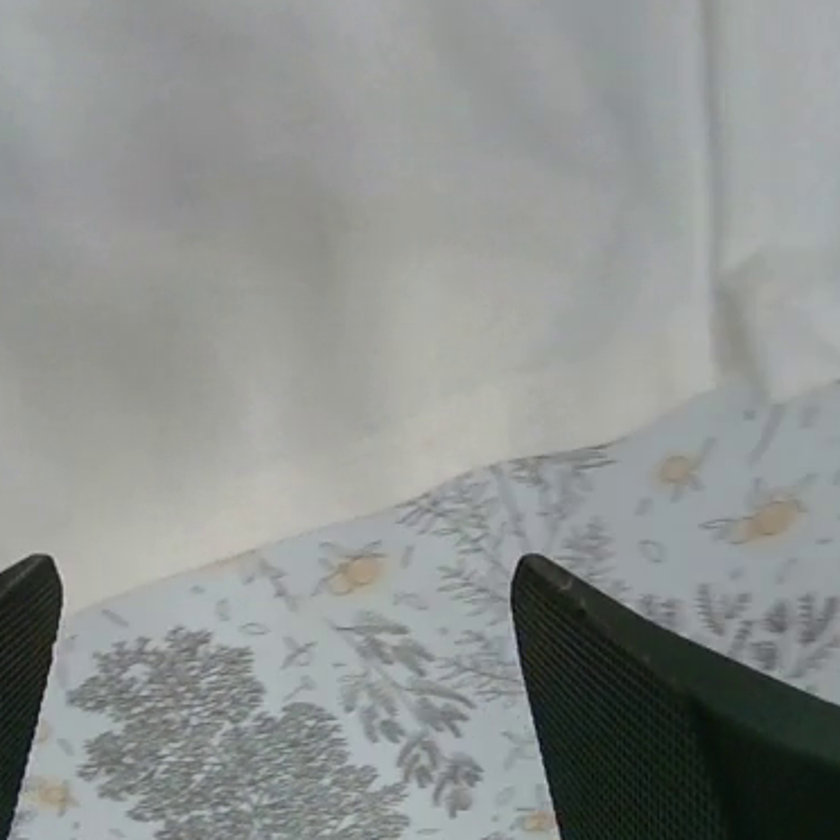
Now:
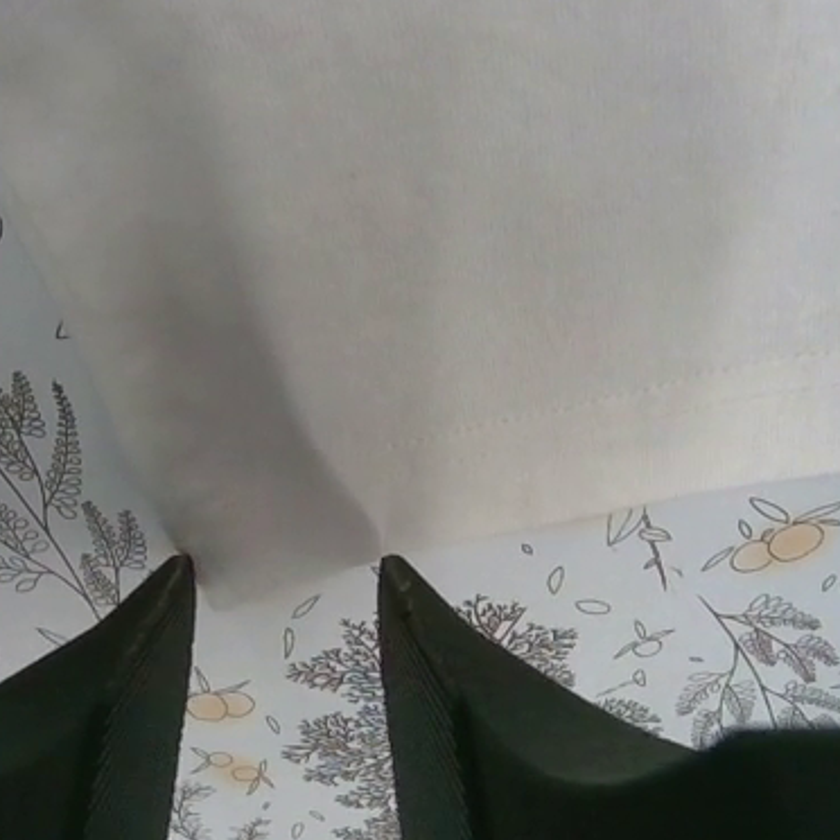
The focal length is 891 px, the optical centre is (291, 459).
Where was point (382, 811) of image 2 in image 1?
[165, 823]
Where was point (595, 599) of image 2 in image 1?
[253, 622]
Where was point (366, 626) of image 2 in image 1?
[111, 656]
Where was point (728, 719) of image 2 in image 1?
[382, 713]
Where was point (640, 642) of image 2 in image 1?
[295, 654]
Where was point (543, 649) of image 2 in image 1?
[233, 665]
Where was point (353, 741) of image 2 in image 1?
[126, 756]
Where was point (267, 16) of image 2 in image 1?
out of view
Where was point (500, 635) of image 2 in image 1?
[201, 656]
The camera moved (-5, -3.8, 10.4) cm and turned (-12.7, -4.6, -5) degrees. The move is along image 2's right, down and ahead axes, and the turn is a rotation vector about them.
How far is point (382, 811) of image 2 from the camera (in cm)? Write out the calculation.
Same point in image 1: (165, 823)
Lens distortion: small
Without the rotation = (165, 823) rotated by (12.7, 4.6, 5) degrees = (222, 598)
Parallax in y = 598 − 811 = -213 px
Pixels from centre = 598 − 459 = 139 px
Depth = (focal length × move down − pixels from centre × move ahead) ÷ parallax = (891 × (-3.8) − 139 × 10.4) ÷ (-213) = (-3385.8 − 1445.6) ÷ (-213) = -4831.4 ÷ (-213) = 22.7 cm
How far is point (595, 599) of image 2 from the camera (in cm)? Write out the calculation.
Same point in image 1: (253, 622)
Lens distortion: small
Without the rotation = (253, 622) rotated by (12.7, 4.6, 5) degrees = (320, 422)
Parallax in x = 320 − 595 = -275 px
Pixels from centre = 320 − 291 = 29 px
Depth = (focal length × move right − pixels from centre × move ahead) ÷ parallax = (891 × (-5) − 29 × 10.4) ÷ (-275) = (-4455 − 301.6) ÷ (-275) = -4756.6 ÷ (-275) = 17.3 cm
